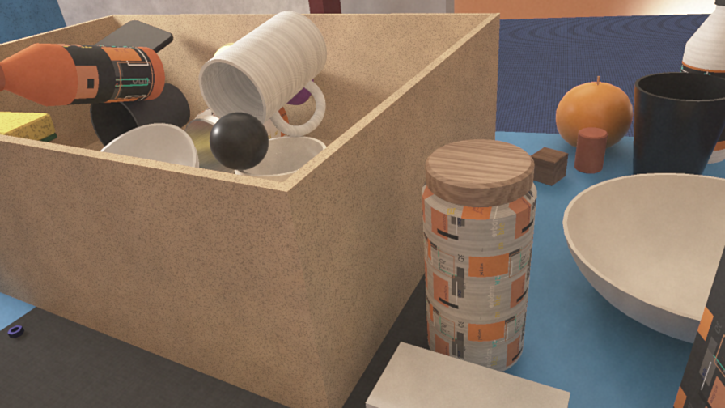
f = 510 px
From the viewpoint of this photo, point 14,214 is 38.8 cm away.
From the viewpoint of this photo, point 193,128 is 60.9 cm away.
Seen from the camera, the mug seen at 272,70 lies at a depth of 45.1 cm.
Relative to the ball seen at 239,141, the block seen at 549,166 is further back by 14.2 cm.
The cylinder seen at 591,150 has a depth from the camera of 56.0 cm.
